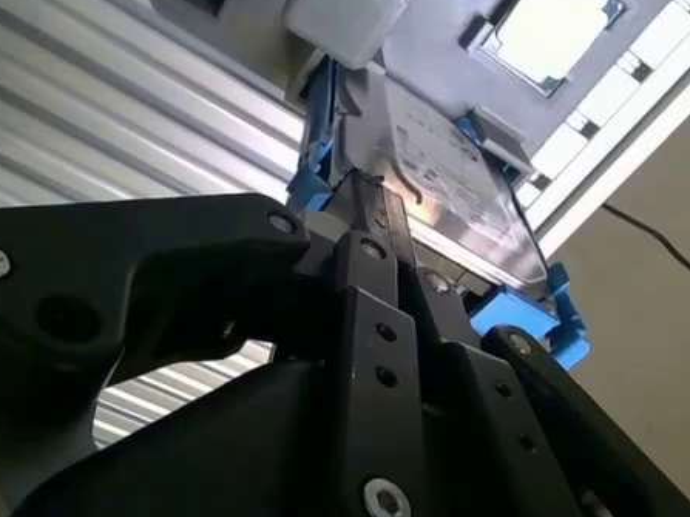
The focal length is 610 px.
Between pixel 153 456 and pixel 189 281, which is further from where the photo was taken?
pixel 189 281

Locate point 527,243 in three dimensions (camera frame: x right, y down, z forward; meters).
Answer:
(0.076, -0.006, 0.254)

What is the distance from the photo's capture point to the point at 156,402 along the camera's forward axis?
1.531ft

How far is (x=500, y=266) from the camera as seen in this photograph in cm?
21.9

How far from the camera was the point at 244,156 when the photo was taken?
354mm

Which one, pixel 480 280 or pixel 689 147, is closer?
pixel 480 280

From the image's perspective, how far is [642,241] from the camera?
4.514 feet

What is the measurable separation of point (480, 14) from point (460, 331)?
0.237 m

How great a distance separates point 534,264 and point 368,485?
0.189 meters

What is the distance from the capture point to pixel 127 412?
0.472 meters

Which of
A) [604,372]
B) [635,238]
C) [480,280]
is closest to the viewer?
[480,280]

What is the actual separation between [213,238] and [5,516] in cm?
4.8

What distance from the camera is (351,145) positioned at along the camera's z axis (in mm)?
221

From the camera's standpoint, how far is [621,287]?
145.1cm

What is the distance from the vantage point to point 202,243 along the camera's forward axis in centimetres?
9.6

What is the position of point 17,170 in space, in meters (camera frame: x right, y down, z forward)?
(-0.194, -0.052, 0.359)

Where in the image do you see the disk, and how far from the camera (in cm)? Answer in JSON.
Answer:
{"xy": [448, 167], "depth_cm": 26.5}

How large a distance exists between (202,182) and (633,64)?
0.251 meters
